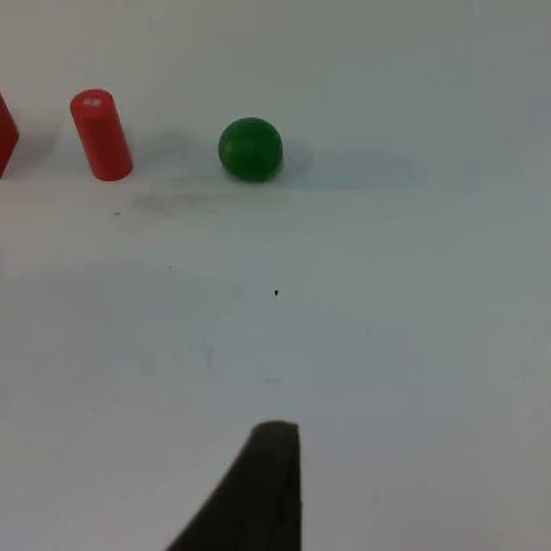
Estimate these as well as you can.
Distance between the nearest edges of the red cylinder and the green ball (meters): 0.064m
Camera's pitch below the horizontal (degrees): 50°
